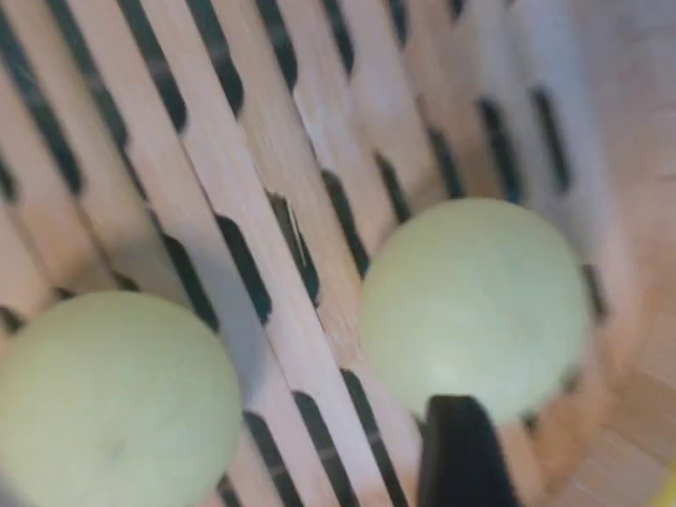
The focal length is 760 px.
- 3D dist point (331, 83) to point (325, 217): 32 mm
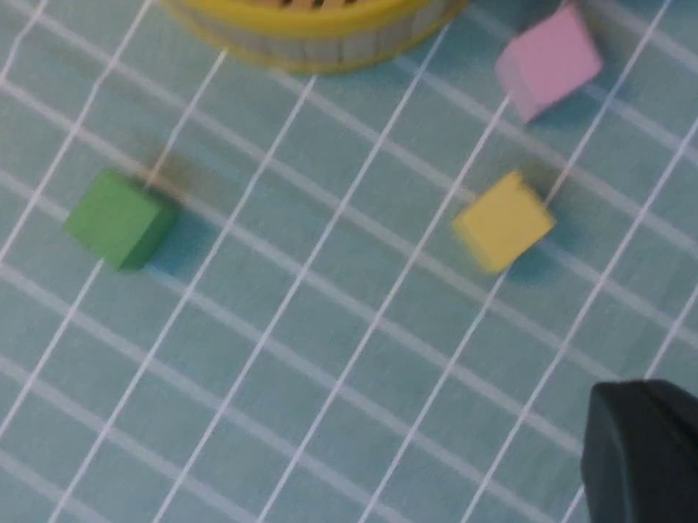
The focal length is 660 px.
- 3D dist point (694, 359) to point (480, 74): 195 mm
